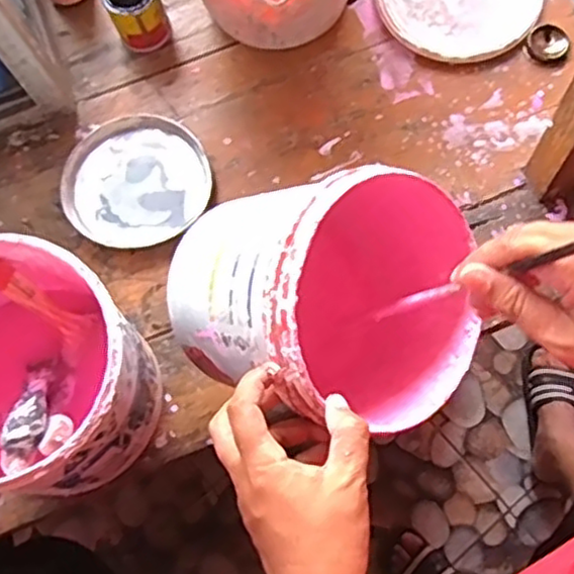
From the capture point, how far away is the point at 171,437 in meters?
0.66

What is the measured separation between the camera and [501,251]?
14.19 inches

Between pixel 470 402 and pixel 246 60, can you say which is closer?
pixel 246 60

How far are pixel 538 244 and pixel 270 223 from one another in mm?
207

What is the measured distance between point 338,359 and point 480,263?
242 mm

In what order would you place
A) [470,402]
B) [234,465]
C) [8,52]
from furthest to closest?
[470,402], [8,52], [234,465]

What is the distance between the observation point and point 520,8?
2.467 feet

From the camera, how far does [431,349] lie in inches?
21.39

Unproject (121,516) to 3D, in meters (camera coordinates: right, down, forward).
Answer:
(-0.317, 0.445, 1.360)

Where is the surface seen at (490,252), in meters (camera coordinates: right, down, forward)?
(0.109, -0.019, 0.366)

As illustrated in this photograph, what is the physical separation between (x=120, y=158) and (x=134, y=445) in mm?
308

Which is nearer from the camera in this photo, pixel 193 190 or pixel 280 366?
pixel 280 366

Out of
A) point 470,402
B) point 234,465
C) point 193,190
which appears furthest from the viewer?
point 470,402

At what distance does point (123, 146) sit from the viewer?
754mm

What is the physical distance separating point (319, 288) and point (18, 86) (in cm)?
36.2

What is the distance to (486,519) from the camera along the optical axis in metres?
1.30

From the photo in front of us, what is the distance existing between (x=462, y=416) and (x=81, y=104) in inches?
36.44

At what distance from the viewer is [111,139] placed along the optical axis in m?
0.76

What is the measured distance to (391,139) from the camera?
72.8 centimetres

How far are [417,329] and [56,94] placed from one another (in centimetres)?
44.8

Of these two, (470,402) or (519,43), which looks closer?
(519,43)

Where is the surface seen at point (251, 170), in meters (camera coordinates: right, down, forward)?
(-0.037, -0.123, 0.738)

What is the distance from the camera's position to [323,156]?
0.73 m
